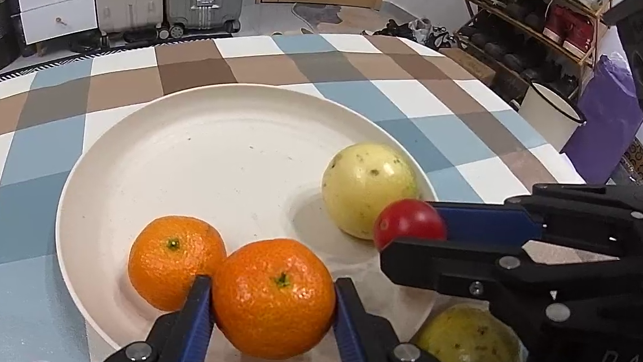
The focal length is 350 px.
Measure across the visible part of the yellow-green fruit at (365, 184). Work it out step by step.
True size ≈ 4.6 cm
Edge pixels: (330, 216), (401, 154)
Apparent size = √((401 − 330)² + (216 − 154)²) = 94 px
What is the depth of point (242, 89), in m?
0.232
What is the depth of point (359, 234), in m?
0.164
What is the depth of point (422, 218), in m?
0.125
